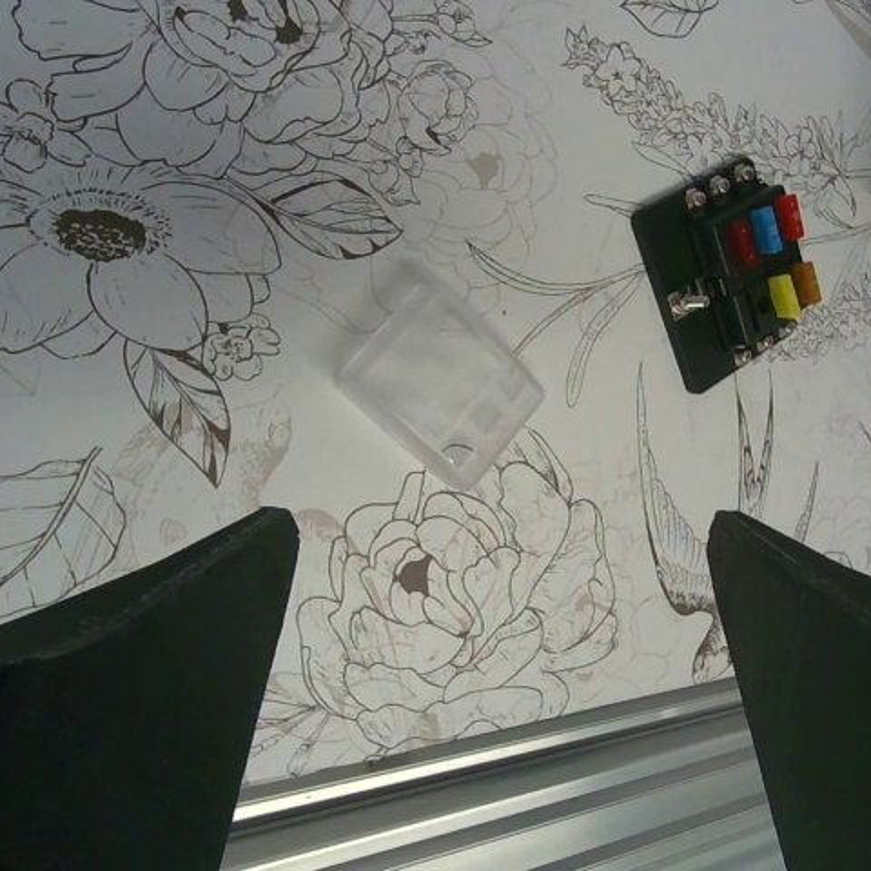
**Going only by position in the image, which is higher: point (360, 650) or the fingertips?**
The fingertips.

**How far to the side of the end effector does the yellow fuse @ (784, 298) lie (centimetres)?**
12.5 cm to the right.

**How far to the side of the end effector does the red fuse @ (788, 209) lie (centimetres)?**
12.4 cm to the right.

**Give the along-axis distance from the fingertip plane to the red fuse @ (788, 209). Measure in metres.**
0.182 m.

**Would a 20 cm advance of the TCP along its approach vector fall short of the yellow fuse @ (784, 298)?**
Nope.

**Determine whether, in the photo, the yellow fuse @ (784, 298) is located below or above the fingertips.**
Above.

